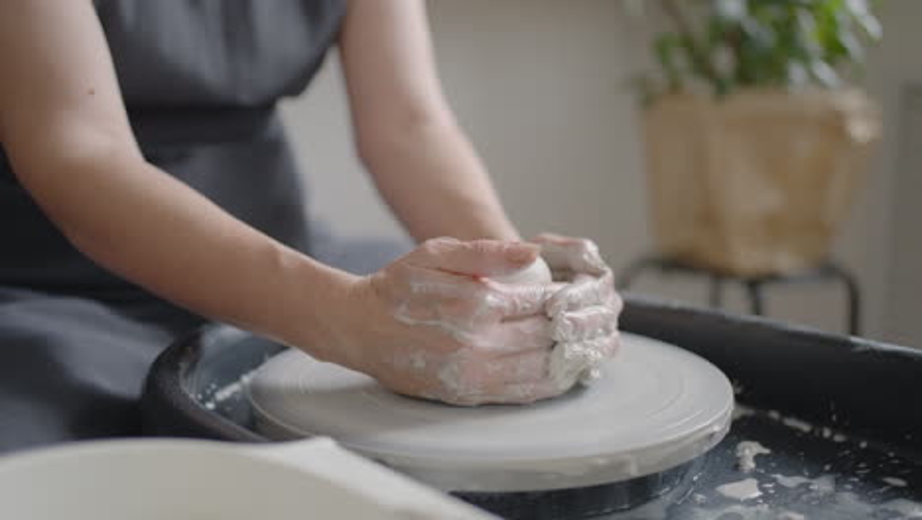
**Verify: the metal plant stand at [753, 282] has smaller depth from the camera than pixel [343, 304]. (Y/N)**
N

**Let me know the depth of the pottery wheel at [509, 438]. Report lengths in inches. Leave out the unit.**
36.5

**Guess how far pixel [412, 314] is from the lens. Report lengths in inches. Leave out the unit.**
37.7

